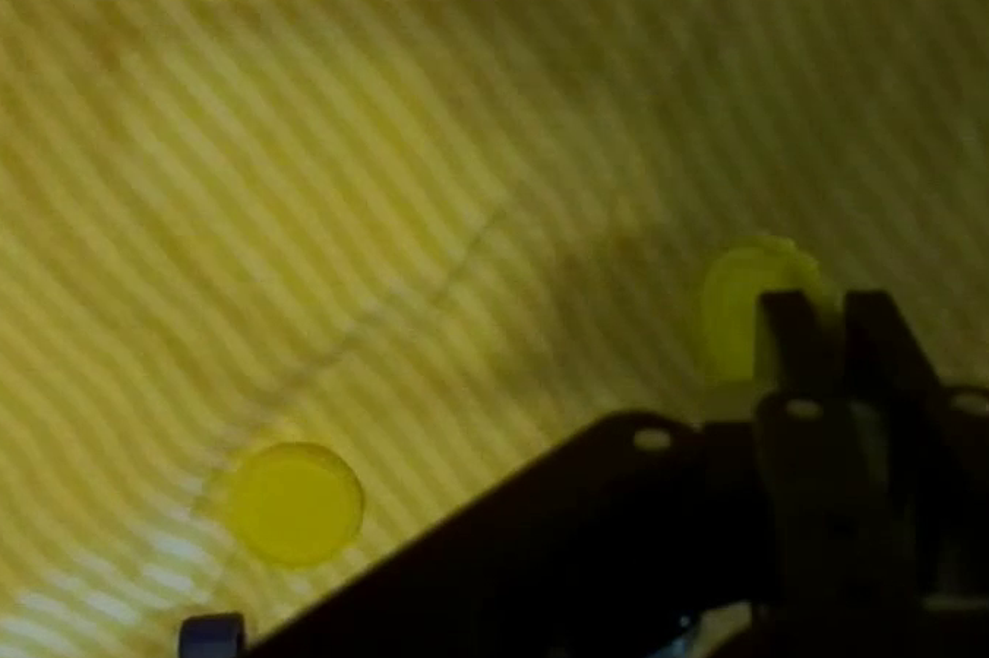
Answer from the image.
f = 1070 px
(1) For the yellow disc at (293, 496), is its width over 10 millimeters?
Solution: yes
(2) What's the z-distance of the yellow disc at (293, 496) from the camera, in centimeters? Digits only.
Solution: 26.7
